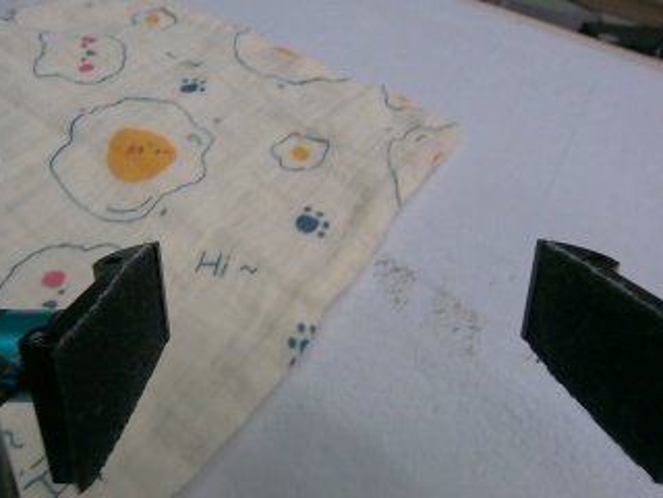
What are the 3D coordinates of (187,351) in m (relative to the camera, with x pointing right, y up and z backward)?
(-0.050, -0.036, -0.154)

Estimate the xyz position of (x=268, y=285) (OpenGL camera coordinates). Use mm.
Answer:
(-25, -14, -176)

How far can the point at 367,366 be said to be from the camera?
16.1cm

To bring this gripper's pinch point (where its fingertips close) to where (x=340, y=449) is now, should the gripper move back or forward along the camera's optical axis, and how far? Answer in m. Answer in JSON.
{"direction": "forward", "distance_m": 0.029}

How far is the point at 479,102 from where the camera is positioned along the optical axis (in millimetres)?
283

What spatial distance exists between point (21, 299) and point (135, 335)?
0.346 ft

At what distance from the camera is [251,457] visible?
0.444 ft

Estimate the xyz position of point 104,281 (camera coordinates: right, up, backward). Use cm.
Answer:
(-4.1, -0.6, -7.7)

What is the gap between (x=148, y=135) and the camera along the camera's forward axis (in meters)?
0.223

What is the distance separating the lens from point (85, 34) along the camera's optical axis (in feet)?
0.910

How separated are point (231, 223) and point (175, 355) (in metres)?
0.064

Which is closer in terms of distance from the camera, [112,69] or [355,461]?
[355,461]

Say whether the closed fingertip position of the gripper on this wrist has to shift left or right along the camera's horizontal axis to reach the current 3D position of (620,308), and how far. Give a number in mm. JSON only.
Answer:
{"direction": "right", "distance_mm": 47}

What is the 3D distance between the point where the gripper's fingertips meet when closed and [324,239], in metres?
0.083

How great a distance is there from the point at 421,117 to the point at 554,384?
161 millimetres

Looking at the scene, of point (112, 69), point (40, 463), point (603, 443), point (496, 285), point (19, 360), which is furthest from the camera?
point (112, 69)

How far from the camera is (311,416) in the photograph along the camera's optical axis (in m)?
0.146

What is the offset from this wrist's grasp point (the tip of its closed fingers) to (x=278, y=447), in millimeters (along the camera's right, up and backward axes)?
(-17, -55, -26)

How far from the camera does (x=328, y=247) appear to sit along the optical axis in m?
0.193

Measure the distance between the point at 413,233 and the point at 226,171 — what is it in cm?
9.2

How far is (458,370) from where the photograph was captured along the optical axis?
6.50 inches

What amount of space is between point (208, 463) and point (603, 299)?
11.3 cm

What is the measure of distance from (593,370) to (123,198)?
18.3 cm

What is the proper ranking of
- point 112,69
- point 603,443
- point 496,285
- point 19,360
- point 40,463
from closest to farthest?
point 19,360, point 40,463, point 603,443, point 496,285, point 112,69

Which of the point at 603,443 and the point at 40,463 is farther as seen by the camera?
the point at 603,443

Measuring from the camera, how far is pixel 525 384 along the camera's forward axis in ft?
0.542
